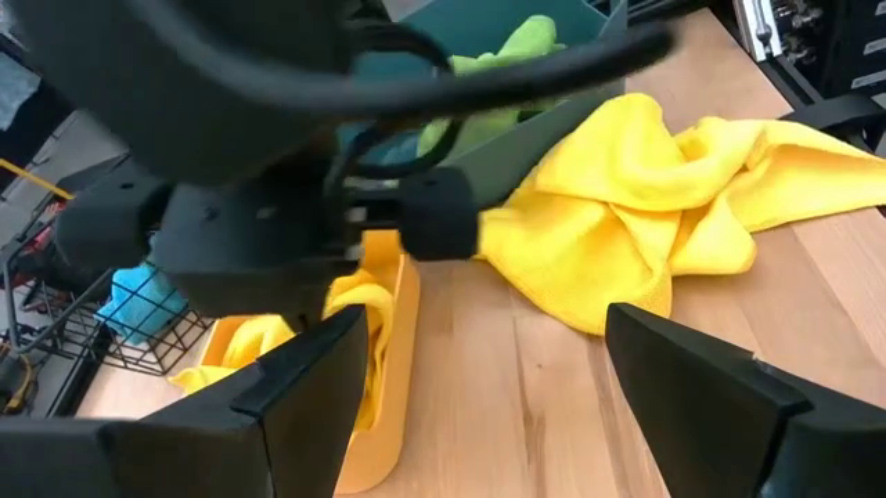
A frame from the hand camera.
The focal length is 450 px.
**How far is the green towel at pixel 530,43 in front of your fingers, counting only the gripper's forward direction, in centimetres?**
28.9 centimetres

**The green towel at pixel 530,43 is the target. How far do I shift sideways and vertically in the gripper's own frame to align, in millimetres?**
Right 55 millimetres, up 91 millimetres

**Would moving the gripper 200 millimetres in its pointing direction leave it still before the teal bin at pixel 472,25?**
Yep

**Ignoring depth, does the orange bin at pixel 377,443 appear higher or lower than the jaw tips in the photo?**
Lower

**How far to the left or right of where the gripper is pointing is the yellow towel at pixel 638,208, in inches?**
Right 4.6 inches

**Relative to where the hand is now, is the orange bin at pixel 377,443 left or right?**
Left

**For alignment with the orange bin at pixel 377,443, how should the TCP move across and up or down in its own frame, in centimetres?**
Left 5.3 centimetres, down 14.7 centimetres

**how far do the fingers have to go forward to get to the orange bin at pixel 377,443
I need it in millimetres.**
120 millimetres

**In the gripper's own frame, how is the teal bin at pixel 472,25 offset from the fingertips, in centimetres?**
Right 1.4 centimetres, up 11.6 centimetres, forward 39.2 centimetres

